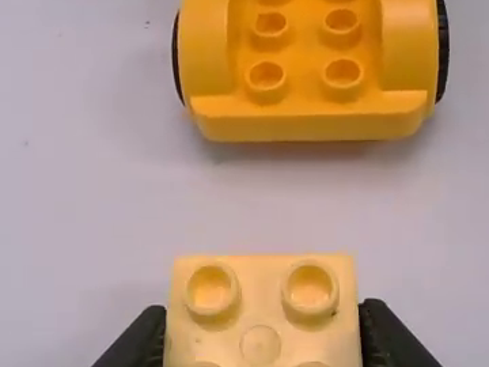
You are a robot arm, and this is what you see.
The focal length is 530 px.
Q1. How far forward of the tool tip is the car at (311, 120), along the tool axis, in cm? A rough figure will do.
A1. Approximately 3 cm.

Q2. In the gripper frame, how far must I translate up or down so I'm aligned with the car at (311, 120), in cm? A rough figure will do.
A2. The gripper should go 3 cm up.

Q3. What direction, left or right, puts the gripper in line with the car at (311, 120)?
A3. My answer: right.

